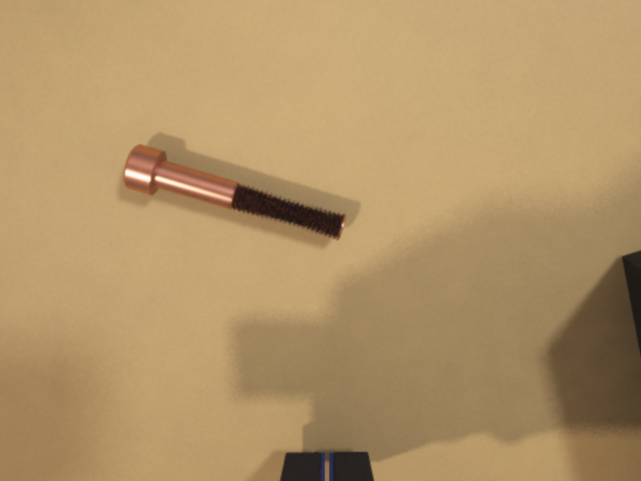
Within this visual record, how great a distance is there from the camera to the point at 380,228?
4.48 inches

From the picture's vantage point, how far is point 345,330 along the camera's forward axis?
0.122 m

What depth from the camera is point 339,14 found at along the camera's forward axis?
10.1 cm

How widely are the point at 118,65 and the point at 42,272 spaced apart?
0.050 metres

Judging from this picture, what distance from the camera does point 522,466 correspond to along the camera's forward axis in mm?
132

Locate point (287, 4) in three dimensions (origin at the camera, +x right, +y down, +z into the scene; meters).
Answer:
(-0.006, -0.045, 0.100)

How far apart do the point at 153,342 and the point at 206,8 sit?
0.074m

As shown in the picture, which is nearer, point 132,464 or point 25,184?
point 25,184

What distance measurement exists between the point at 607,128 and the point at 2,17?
0.398 ft

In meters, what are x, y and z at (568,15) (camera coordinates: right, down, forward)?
(0.047, -0.043, 0.099)

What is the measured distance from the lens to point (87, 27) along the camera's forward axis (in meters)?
0.103

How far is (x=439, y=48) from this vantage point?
0.334 feet

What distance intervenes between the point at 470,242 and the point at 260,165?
1.90 inches

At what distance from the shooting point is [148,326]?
12.3cm

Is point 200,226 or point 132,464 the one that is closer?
point 200,226

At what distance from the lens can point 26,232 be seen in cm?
11.7
